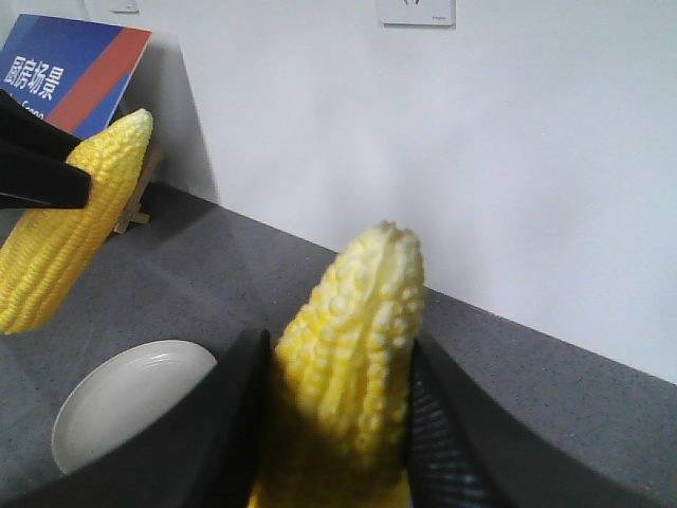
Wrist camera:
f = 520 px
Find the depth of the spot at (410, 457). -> about 10.2 centimeters
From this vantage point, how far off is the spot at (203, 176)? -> about 97.8 centimeters
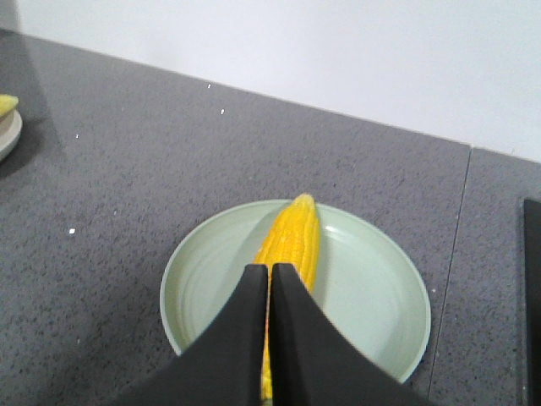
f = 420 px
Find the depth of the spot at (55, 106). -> about 59.3 centimeters
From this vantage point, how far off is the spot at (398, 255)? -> about 36.6 centimeters
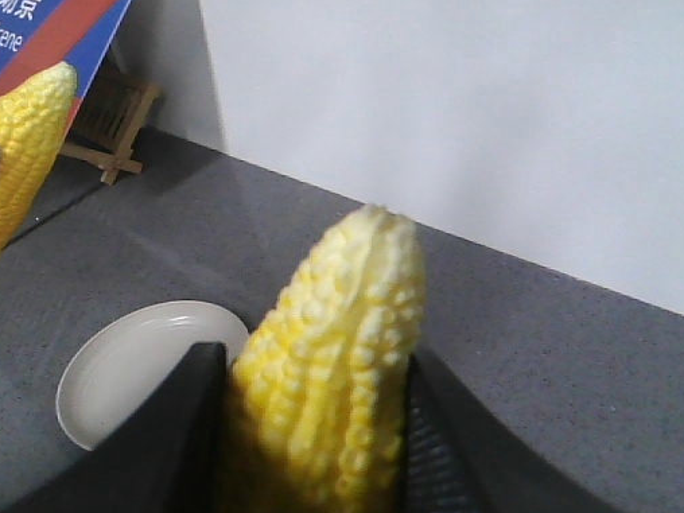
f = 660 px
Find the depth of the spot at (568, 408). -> about 58.5 centimeters
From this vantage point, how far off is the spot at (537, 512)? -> about 7.0 centimeters
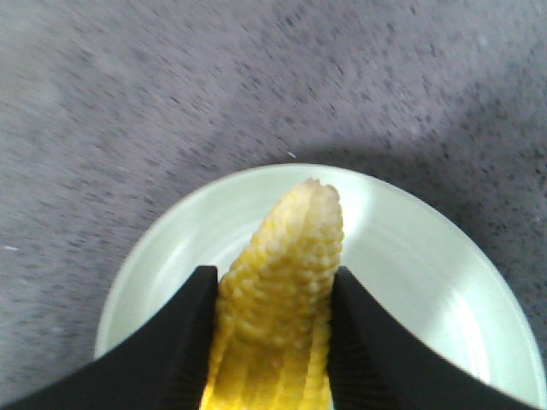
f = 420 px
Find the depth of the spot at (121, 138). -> about 24.9 centimeters
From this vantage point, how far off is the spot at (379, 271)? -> about 19.9 centimeters
